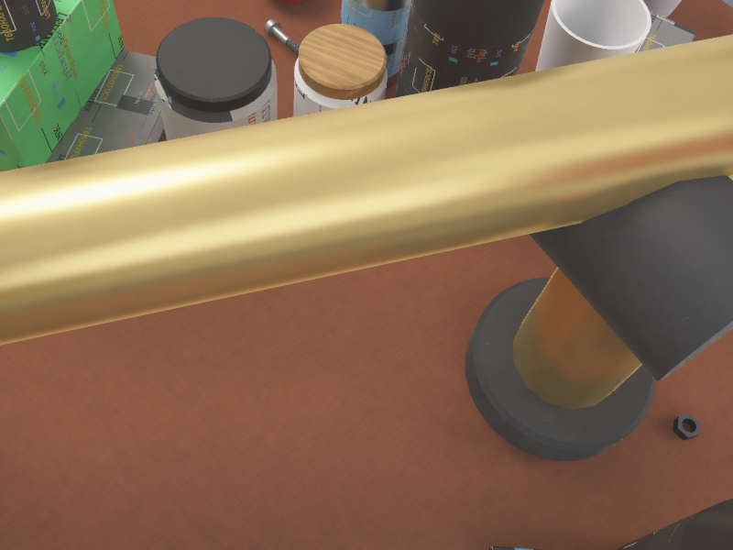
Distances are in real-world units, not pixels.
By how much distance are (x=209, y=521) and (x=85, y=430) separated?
0.347 ft

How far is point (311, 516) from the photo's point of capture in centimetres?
50.7

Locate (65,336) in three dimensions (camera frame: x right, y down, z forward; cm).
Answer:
(-21.6, 4.4, 55.1)

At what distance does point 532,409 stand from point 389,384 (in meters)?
0.103

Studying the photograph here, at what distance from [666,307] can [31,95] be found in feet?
1.445

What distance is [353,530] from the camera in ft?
1.659

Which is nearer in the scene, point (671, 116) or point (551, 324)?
point (671, 116)

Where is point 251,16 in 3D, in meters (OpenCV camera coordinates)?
(-0.108, -0.241, 0.719)

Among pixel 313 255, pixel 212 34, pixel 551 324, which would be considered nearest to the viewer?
pixel 313 255

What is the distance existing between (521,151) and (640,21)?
363 mm

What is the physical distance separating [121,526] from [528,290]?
323 mm

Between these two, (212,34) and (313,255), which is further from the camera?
(212,34)

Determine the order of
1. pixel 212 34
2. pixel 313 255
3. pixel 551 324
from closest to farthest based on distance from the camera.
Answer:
pixel 313 255 < pixel 551 324 < pixel 212 34

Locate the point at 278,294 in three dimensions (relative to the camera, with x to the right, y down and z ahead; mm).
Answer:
(-67, 15, 583)

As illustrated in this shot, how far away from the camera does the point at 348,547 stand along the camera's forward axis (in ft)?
1.641

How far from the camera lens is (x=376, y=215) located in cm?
33.6

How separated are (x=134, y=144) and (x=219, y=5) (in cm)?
19.7

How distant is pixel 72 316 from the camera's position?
0.336 m

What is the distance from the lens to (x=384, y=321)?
22.86 inches

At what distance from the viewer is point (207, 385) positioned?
1.783 feet

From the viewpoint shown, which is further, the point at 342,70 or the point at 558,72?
the point at 342,70

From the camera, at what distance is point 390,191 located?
1.090 feet

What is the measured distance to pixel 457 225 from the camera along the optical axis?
34.8 cm
